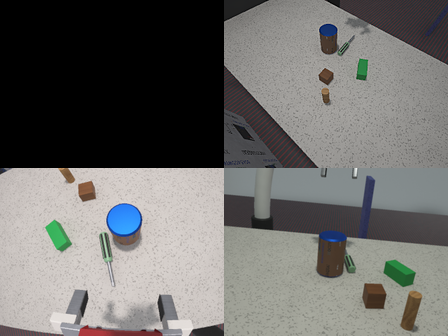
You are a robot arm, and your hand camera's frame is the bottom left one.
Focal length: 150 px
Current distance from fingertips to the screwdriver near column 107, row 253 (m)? Around 0.237 m.
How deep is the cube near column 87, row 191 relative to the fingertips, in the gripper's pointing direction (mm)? Around 304 mm.
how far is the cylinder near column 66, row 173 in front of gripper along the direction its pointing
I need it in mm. Around 331 mm.
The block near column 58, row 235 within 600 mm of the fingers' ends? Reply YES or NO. YES.
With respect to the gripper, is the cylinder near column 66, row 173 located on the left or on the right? Left.
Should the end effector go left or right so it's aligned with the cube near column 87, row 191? Left.
